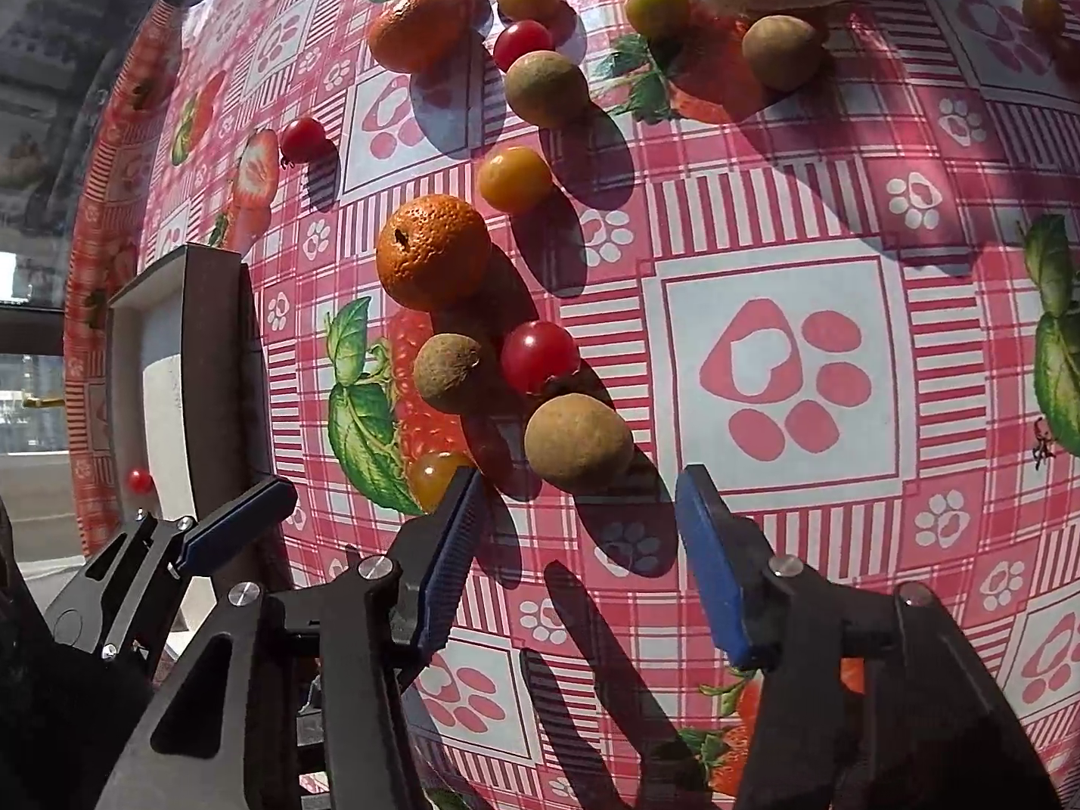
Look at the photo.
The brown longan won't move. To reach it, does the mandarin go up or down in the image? down
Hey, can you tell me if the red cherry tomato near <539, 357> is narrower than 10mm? no
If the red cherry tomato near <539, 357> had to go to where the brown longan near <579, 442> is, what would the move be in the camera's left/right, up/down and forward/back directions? right 10mm, down 21mm, back 9mm
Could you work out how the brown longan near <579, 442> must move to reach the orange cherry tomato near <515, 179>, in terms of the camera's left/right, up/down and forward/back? left 19mm, up 72mm, forward 15mm
